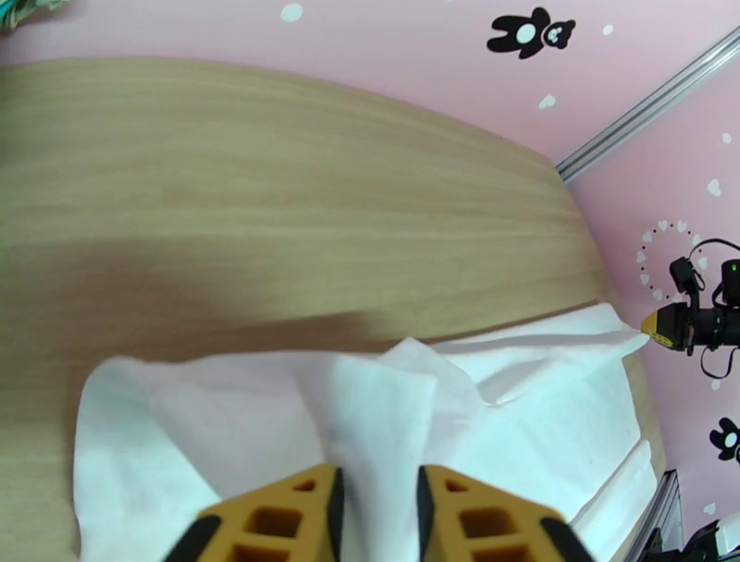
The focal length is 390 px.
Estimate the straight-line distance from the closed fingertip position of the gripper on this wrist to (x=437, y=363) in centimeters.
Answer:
19.6

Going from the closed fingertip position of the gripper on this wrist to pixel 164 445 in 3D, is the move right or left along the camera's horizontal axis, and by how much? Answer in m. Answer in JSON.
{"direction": "left", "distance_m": 0.115}

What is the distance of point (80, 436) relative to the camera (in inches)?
5.64

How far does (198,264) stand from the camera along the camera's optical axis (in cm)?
22.6

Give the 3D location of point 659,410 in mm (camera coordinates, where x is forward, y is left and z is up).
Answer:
(622, -609, -261)

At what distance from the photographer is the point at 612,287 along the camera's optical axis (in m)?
0.639

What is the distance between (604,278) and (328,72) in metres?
0.578

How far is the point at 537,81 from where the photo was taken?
0.493 meters

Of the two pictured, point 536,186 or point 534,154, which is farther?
point 534,154

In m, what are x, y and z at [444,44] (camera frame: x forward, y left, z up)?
(0.395, -0.084, 0.295)

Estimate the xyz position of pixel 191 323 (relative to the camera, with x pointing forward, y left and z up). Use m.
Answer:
(0.209, 0.108, -0.020)

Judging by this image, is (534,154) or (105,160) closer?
(105,160)

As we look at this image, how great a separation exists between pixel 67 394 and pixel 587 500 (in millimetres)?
493

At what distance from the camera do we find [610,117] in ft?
2.059

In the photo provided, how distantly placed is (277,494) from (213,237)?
0.673ft

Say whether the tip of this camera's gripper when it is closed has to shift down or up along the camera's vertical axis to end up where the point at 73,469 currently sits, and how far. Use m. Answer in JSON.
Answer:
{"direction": "down", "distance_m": 0.045}

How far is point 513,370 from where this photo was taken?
339 millimetres

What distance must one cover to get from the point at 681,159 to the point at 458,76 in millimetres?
522

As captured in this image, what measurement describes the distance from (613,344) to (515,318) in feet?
0.624

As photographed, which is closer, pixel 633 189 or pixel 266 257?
pixel 266 257

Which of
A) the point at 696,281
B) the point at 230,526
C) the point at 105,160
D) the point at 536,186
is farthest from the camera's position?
the point at 536,186

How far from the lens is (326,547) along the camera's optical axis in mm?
64

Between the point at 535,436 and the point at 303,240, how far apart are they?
0.279 m

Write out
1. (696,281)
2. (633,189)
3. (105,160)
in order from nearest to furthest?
(105,160)
(696,281)
(633,189)

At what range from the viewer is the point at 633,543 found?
1.233 feet

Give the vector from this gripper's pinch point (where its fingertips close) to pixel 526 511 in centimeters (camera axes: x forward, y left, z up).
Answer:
(-2.6, -2.8, 0.3)

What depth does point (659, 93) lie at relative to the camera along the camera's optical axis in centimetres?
54.4
